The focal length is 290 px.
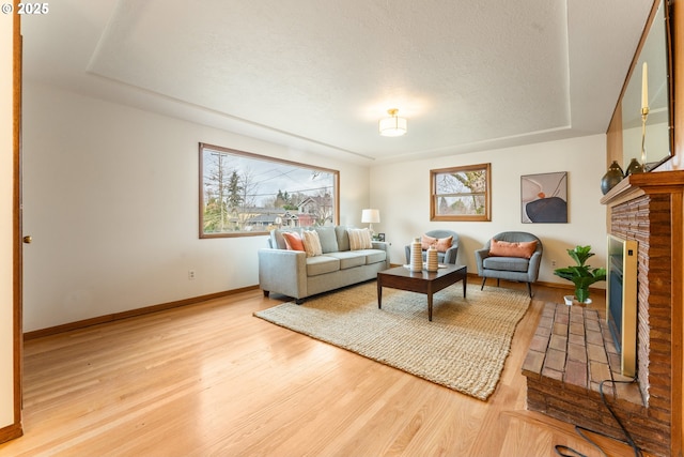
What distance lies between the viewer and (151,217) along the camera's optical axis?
324 cm

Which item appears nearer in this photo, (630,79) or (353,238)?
(630,79)

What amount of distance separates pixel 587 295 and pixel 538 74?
2223 mm

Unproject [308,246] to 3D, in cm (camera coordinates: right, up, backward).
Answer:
(-46, -25, -396)

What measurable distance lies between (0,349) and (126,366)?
0.82m

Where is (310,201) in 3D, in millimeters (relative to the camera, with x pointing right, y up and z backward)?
(-567, 480, -5207)

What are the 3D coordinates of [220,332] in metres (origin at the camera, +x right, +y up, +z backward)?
(-1.11, -0.95, -2.64)

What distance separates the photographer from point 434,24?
1819 mm

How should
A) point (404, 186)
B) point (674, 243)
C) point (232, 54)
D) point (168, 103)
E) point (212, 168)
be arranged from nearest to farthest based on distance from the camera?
1. point (674, 243)
2. point (232, 54)
3. point (168, 103)
4. point (212, 168)
5. point (404, 186)

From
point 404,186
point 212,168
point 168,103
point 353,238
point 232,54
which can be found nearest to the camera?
point 232,54

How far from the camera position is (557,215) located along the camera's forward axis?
4.27m

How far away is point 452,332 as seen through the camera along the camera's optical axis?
101 inches

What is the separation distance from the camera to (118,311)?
2977 millimetres

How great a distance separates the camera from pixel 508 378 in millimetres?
1855

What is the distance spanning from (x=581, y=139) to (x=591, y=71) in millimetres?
2265

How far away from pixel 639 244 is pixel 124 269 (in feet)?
13.4

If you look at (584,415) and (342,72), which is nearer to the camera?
(584,415)

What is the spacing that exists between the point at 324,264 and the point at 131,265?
2096 mm

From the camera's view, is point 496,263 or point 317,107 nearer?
point 317,107

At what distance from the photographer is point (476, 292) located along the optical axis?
12.8 ft

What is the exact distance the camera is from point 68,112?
8.84 ft

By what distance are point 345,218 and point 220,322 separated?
11.3 feet

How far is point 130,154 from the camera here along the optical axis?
10.1 ft
